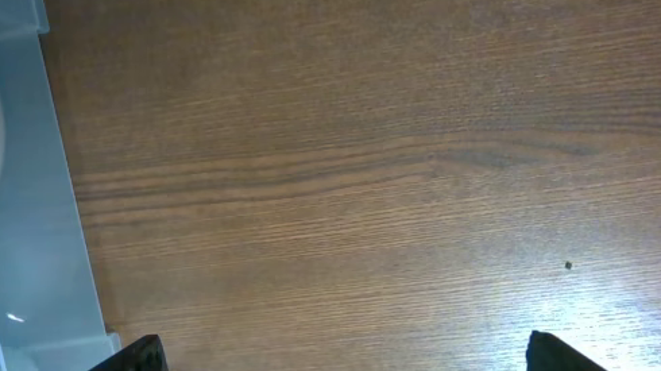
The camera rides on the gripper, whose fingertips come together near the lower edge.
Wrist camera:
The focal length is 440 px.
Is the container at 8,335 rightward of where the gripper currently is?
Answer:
no
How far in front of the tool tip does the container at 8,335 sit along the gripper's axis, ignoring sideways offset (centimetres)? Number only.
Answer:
16.3
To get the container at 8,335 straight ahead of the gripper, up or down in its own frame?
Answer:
down
